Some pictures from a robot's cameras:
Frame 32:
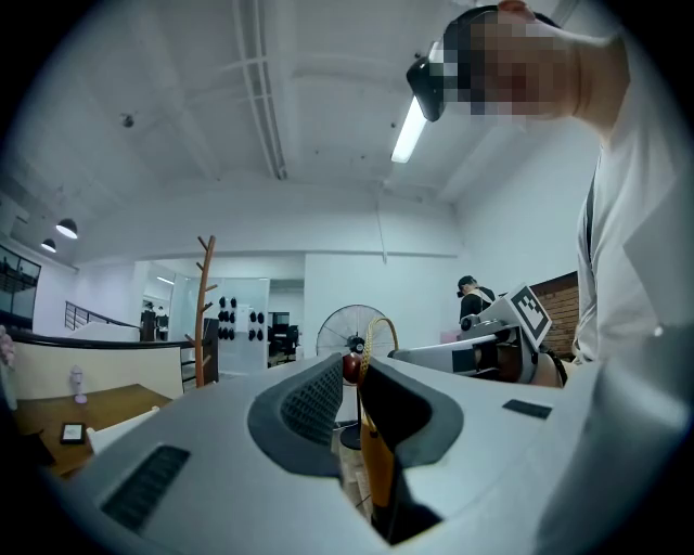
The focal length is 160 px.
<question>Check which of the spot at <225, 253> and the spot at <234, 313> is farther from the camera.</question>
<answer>the spot at <234, 313></answer>
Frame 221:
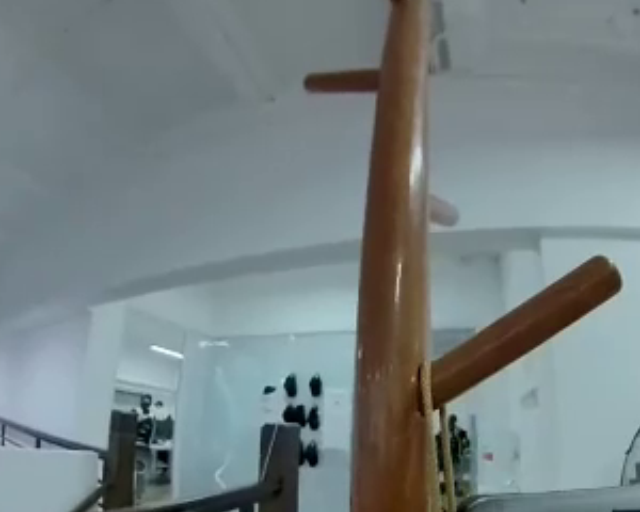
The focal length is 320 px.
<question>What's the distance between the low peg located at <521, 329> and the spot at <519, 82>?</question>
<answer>about 2.29 metres</answer>
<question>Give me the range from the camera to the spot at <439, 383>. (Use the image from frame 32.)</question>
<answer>about 0.06 metres</answer>
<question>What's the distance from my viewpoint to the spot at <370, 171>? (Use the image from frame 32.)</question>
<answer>about 2.20 metres</answer>
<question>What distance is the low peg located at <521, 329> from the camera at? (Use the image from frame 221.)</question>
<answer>about 0.10 metres</answer>
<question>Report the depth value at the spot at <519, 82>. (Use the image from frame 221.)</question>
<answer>about 1.76 metres</answer>
